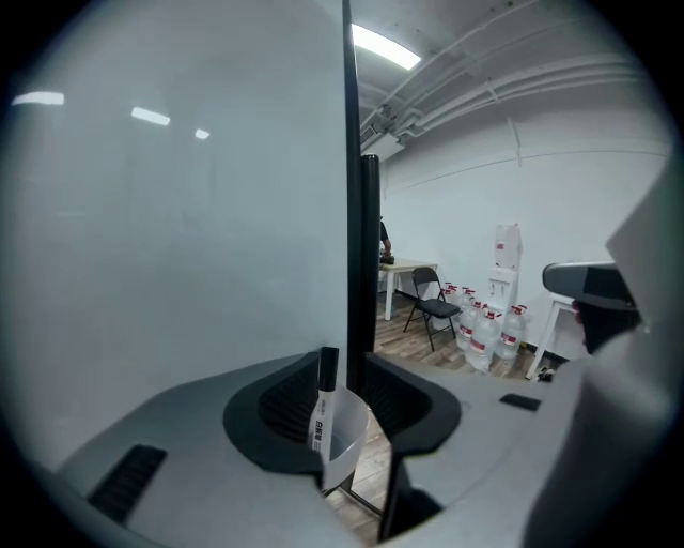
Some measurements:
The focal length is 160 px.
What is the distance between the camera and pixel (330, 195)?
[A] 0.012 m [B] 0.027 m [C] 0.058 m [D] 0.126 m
D
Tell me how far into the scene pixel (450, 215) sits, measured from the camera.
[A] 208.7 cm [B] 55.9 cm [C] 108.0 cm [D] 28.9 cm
A
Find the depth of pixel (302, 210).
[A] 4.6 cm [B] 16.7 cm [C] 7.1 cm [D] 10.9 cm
D
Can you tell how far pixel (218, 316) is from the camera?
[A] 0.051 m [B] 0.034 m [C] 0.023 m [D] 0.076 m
D
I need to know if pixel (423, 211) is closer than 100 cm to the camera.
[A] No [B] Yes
A
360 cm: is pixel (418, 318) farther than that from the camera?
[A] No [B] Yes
A
